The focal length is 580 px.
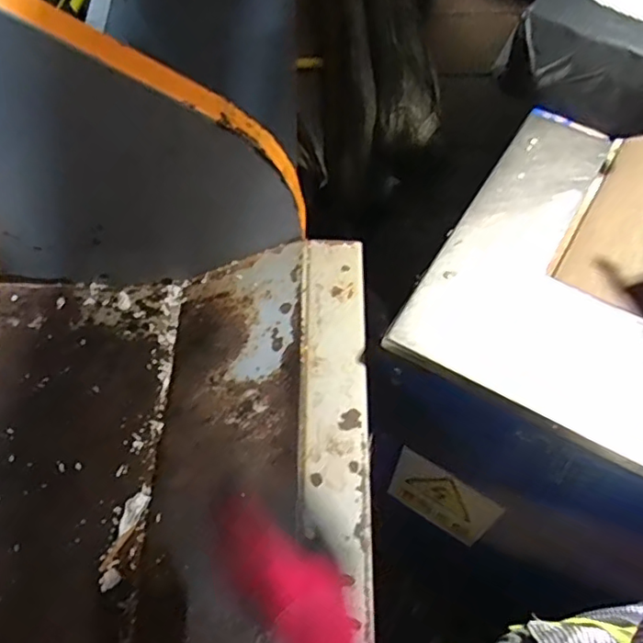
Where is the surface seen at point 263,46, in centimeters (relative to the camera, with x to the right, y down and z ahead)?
(-13.9, -63.3, 143.3)

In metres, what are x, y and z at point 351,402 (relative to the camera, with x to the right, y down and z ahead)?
(0.031, 0.086, 0.595)

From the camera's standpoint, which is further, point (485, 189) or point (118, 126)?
point (485, 189)

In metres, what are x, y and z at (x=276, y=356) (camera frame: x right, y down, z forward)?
(-0.050, 0.040, 0.634)

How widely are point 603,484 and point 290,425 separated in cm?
30.9

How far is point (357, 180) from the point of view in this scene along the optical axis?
183.0cm

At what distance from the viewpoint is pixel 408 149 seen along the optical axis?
5.626 feet

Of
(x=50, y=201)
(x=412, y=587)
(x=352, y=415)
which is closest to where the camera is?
(x=352, y=415)

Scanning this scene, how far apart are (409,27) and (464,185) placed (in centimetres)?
47.6

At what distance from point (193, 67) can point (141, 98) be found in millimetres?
950

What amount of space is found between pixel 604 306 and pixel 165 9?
115.5 centimetres

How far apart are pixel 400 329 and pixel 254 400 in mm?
172

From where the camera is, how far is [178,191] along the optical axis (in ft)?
2.22

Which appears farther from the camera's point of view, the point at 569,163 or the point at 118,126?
the point at 569,163

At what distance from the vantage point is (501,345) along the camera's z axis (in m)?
0.60

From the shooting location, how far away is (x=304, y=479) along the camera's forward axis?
0.53 m

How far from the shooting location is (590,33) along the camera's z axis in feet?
2.37

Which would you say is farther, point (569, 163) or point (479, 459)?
point (569, 163)

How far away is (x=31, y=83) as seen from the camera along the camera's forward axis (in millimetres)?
565

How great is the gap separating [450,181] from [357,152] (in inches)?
11.31

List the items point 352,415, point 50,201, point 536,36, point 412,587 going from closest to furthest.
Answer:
1. point 352,415
2. point 50,201
3. point 536,36
4. point 412,587

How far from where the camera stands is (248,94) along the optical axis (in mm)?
1521

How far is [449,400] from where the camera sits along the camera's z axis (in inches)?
23.44
